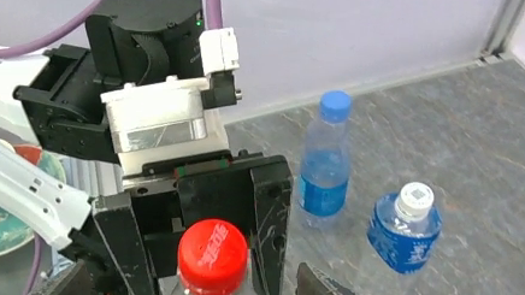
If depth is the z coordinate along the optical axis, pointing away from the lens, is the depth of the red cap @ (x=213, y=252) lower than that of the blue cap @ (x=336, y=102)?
Yes.
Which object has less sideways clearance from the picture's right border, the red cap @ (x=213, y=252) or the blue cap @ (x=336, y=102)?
The blue cap.
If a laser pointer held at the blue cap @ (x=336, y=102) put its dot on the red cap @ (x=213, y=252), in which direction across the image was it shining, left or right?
Left.
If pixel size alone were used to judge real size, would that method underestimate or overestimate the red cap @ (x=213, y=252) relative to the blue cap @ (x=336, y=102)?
Overestimate.
